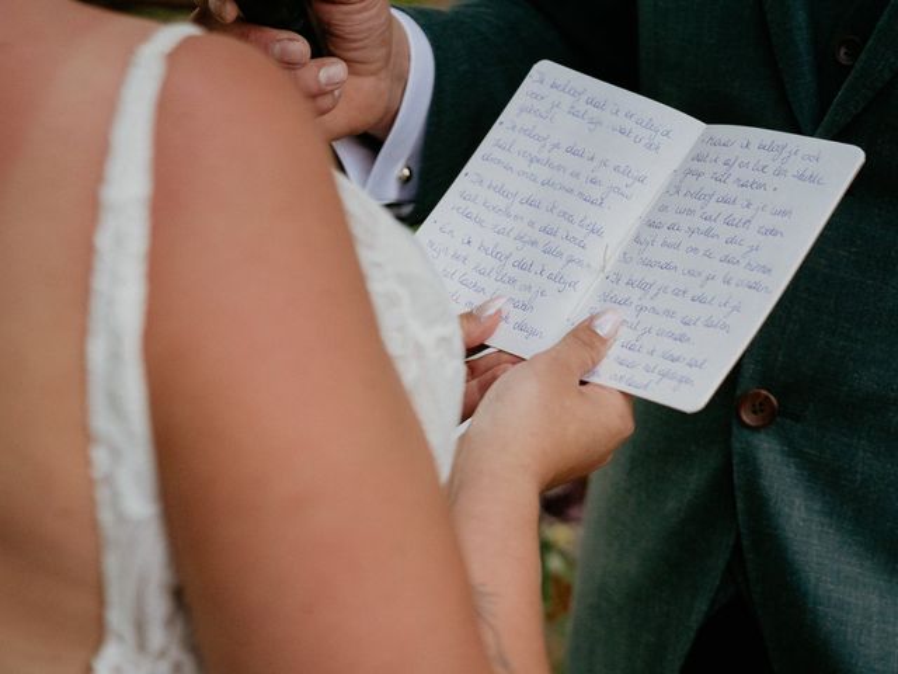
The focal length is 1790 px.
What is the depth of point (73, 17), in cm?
54.1
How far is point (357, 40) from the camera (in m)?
0.822
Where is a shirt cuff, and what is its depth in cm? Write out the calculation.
Pixel: (403, 136)
Opposite edges: (376, 200), (425, 35)
Size in the image = √((425 - 376)² + (200 - 35)²) = 172 px
Real size ≈ 8.2 cm
Depth = focal length × real size / size in the image = 1790 × 8.2 / 172 = 85.3 cm
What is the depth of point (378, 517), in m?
0.542
